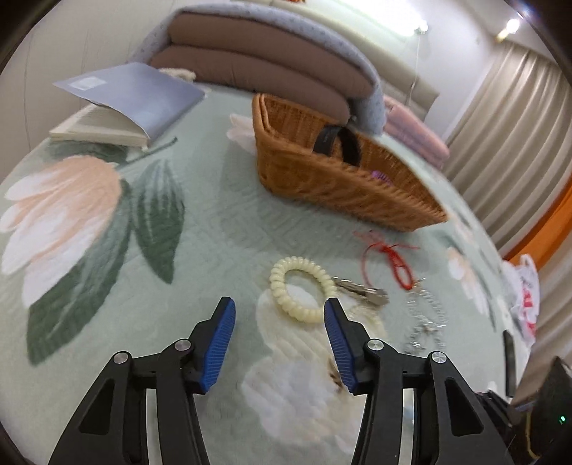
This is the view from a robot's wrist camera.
If I'm looking through this camera, how far away is the surface at (439, 174), in inches? A rough figure will do.

It's about 45 in away.

dist the surface at (359, 227) to the surface at (424, 186), in inches? A rough figure will do.

Close to 7 in.

What is the true 3D distance from the surface at (216, 197) to the surface at (439, 174), in inches? A rough figure will do.

They're about 60 in apart.

Work out how far the surface at (424, 186) is from the camera's viewpoint. (Unit: inches) A rough figure will do.

It's about 12 in away.

How much distance separates the camera from the surface at (298, 372), in inches? A rough figure will do.

Somewhere near 5 in.

Give me the range from the camera to the surface at (335, 279). (Unit: inches) A rough figure will do.

I'd say 7 in.

Determine whether the surface at (359, 227) or the surface at (291, 188) is closer to the camera.

The surface at (291, 188), by the look of it.

What's the range from the camera to the surface at (216, 197), in inches? A rough figure will do.

It's roughly 7 in from the lens.

